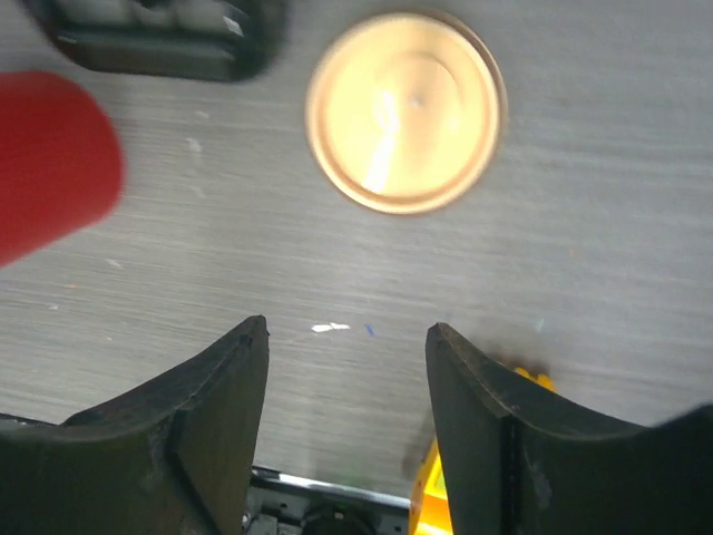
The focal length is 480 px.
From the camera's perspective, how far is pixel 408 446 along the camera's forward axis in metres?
0.379

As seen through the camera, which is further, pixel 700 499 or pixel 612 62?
pixel 612 62

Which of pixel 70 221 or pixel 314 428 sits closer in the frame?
pixel 70 221

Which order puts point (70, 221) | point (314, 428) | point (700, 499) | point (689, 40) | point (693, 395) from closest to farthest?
1. point (700, 499)
2. point (689, 40)
3. point (70, 221)
4. point (693, 395)
5. point (314, 428)

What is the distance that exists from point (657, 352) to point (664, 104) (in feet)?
0.516

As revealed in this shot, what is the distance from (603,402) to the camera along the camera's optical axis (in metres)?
0.334

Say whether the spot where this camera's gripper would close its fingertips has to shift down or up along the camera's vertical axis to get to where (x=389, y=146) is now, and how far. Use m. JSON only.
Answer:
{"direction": "up", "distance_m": 0.089}

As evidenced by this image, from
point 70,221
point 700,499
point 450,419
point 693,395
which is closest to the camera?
point 700,499

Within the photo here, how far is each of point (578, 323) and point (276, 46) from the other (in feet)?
0.835

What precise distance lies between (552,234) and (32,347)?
42.0cm

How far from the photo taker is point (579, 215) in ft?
0.940

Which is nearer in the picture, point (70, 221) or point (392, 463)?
point (70, 221)

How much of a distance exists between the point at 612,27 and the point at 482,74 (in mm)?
69

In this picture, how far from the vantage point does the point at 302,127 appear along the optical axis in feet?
0.964

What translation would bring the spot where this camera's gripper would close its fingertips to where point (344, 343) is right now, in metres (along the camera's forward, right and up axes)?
(0.201, -0.005, -0.036)

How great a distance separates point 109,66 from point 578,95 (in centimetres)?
26.6

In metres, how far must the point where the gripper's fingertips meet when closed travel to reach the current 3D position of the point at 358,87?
0.168

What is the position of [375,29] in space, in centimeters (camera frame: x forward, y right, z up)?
(25.4, 1.0, 12.5)

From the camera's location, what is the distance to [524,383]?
0.304ft

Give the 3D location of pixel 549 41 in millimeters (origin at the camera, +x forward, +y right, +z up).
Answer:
(253, 102, 119)

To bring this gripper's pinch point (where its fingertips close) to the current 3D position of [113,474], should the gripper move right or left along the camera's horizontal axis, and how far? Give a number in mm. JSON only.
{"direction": "left", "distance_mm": 25}

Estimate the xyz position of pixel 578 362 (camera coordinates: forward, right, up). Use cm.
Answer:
(32.5, 15.1, -6.5)

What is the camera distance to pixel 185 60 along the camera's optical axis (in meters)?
0.267

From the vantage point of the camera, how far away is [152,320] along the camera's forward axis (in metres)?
0.372

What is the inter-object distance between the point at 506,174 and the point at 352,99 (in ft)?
0.326

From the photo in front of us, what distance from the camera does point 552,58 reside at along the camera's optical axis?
0.256 metres

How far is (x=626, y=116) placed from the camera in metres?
0.261
